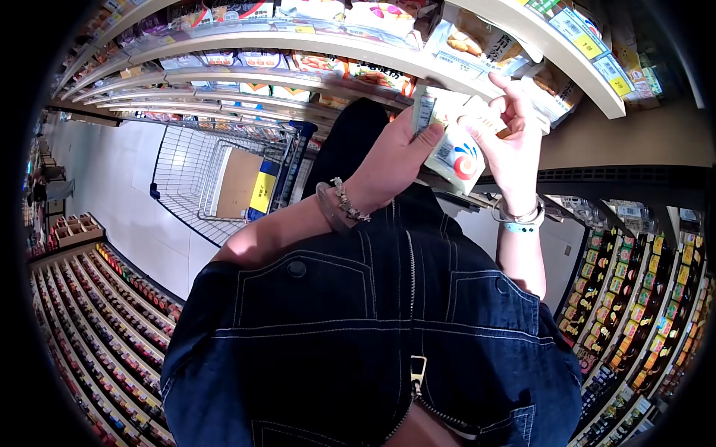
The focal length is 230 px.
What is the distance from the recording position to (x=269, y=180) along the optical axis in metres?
0.82

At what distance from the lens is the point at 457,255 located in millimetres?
209

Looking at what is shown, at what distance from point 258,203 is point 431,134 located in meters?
0.81

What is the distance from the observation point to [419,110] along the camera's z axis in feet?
0.67

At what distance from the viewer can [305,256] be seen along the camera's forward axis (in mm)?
177

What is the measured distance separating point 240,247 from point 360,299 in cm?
16.3

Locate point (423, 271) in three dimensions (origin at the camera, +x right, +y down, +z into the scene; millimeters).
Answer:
(43, 42, 188)

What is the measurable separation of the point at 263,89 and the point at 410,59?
603 millimetres

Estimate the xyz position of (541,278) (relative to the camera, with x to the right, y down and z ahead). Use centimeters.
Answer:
(24.1, 8.2, 25.7)

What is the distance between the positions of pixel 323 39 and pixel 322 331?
425mm

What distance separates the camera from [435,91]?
0.19m

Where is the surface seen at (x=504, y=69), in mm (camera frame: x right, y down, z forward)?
(209, -242, 260)

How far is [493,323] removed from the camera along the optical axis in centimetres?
16.0

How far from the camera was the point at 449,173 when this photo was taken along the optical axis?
21.3 cm

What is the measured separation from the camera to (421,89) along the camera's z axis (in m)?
0.19

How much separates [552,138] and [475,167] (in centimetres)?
31.3

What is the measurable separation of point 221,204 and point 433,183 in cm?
74.0

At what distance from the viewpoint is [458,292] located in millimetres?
173
